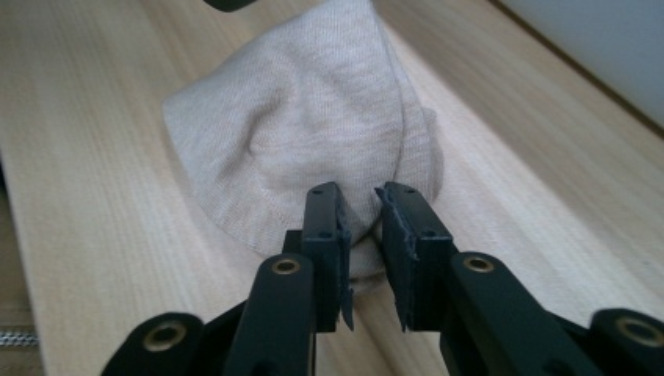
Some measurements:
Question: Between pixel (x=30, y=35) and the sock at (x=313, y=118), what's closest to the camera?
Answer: The sock at (x=313, y=118).

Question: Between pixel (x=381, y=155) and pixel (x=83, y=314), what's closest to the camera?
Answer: Pixel (x=381, y=155).

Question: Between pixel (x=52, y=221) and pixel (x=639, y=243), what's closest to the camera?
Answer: Pixel (x=639, y=243).

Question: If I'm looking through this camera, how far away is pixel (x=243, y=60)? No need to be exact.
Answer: 11 centimetres.

